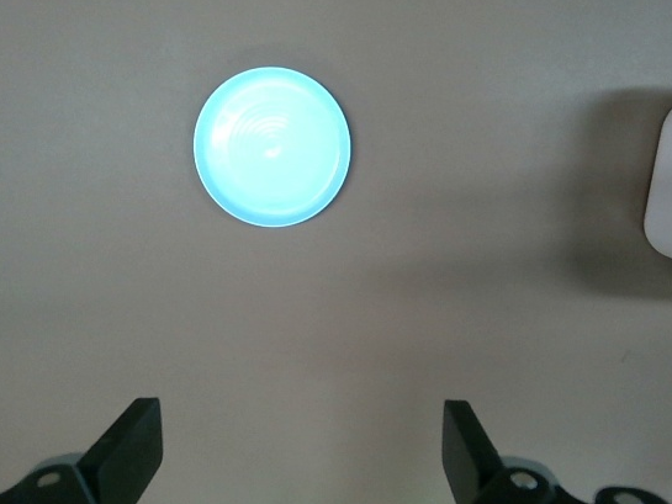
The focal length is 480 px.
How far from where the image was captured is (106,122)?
574 mm

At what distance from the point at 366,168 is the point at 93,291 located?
0.387 metres

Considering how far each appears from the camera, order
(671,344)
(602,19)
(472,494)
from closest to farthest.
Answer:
(472,494) < (602,19) < (671,344)

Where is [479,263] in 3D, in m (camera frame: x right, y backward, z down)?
(0.181, -0.606, 0.014)

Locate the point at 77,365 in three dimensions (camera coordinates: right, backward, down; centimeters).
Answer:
(-34.8, -63.7, 15.2)

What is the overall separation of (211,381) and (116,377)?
129mm

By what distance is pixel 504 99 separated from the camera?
56.6 centimetres

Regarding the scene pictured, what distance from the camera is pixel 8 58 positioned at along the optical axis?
560 mm

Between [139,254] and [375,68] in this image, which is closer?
[375,68]

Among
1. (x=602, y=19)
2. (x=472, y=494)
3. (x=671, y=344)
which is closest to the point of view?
(x=472, y=494)

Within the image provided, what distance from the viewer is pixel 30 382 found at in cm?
64.2

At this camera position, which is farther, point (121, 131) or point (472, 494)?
point (121, 131)

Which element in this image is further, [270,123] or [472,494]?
[270,123]

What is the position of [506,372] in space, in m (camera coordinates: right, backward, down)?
(0.225, -0.634, 0.160)

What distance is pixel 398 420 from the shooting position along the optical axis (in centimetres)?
64.9

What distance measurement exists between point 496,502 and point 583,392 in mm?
631

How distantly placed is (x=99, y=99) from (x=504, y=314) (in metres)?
0.572

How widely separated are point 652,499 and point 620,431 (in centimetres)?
66.8

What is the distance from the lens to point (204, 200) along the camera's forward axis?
0.593 meters

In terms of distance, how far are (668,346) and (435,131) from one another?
419 millimetres

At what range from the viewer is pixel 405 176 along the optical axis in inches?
23.04

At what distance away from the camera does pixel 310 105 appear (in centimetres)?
56.3

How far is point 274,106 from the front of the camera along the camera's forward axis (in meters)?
0.565
